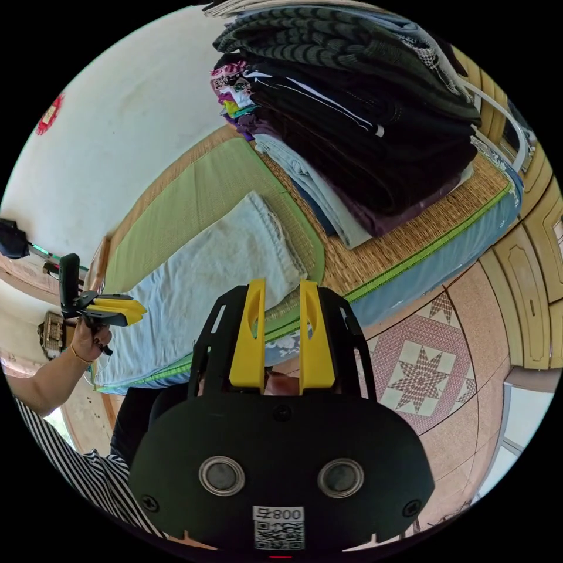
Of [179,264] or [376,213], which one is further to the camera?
[179,264]

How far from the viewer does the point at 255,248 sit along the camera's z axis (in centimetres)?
24.5

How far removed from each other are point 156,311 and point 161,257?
0.150 metres

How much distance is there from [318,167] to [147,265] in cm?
49.3

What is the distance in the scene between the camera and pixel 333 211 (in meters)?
0.180

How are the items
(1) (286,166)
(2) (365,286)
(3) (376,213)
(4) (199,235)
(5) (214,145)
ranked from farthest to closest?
(5) (214,145) → (4) (199,235) → (1) (286,166) → (2) (365,286) → (3) (376,213)

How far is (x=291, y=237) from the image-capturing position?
9.24 inches

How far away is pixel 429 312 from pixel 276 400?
0.786m

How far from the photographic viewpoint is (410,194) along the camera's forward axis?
0.339 ft

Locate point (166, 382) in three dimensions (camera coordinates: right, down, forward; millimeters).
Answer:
(-266, 217, 277)

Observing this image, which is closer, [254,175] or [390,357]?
[254,175]

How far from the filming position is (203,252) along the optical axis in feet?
0.932

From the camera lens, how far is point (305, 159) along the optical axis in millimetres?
180

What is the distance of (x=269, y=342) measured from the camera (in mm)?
209

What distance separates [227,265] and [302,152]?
20.1 centimetres

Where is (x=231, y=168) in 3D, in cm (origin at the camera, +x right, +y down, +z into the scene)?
(-13.7, -30.9, 35.4)

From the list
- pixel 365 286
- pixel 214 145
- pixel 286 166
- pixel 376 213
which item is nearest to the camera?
pixel 376 213

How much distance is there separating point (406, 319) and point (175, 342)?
2.519ft

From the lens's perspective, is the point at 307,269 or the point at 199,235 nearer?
the point at 307,269

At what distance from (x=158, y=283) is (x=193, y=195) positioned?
25.8 centimetres

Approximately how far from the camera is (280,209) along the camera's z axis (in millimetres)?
258

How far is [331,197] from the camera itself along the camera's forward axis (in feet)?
0.580

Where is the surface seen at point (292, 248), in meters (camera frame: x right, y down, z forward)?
(0.013, -0.053, 0.225)
